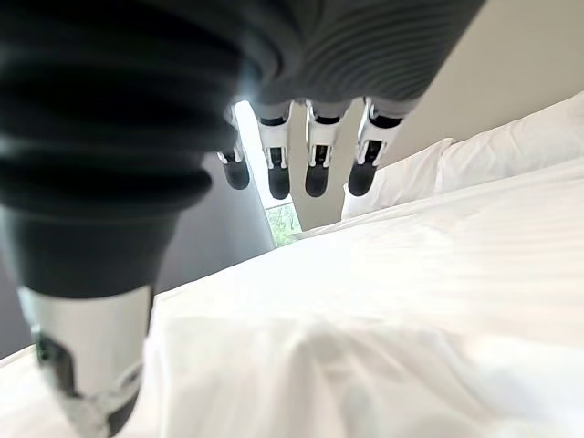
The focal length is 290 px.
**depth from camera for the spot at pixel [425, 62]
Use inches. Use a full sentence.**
The spot at pixel [425, 62] lies at roughly 3.1 inches from the camera.

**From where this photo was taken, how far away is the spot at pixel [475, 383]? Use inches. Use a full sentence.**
The spot at pixel [475, 383] is at a depth of 5.1 inches.

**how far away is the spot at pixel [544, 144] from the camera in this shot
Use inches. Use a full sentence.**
The depth of the spot at pixel [544, 144] is 25.7 inches.

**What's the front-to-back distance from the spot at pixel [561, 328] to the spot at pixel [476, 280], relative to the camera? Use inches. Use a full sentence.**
The depth of the spot at pixel [476, 280] exceeds that of the spot at pixel [561, 328] by 3.3 inches.

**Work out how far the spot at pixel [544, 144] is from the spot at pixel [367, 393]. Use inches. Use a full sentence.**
Taking depth into account, the spot at pixel [544, 144] and the spot at pixel [367, 393] are 31.8 inches apart.

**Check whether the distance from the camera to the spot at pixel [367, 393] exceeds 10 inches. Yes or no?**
No.

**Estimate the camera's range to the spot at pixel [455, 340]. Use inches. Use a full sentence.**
The z-distance from the camera to the spot at pixel [455, 340] is 6.3 inches.

